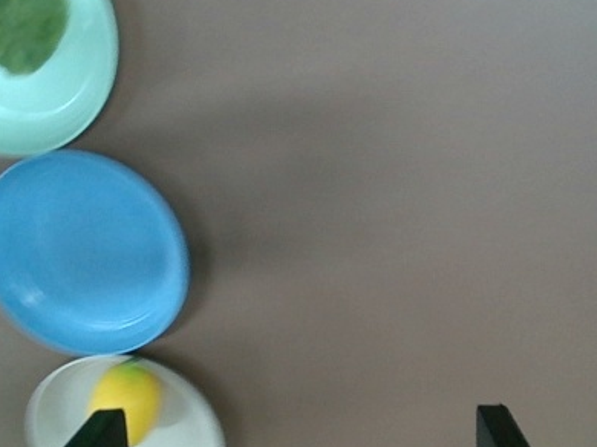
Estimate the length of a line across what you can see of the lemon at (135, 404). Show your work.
Physical span ≈ 6.6 cm
Edges: (101, 377), (157, 422)
Span in the image = √((157 - 101)² + (422 - 377)²) = 72 px
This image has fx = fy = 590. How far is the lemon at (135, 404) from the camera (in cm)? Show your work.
Distance from the camera = focal length × physical span / span in the image = 590 × 6.6 / 72 = 54.1 cm
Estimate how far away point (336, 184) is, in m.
0.508
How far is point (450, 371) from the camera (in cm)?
54.7
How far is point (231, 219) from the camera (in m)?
0.527
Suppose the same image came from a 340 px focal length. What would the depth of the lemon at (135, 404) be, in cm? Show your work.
Distance from the camera = focal length × physical span / span in the image = 340 × 6.6 / 72 = 31.2 cm
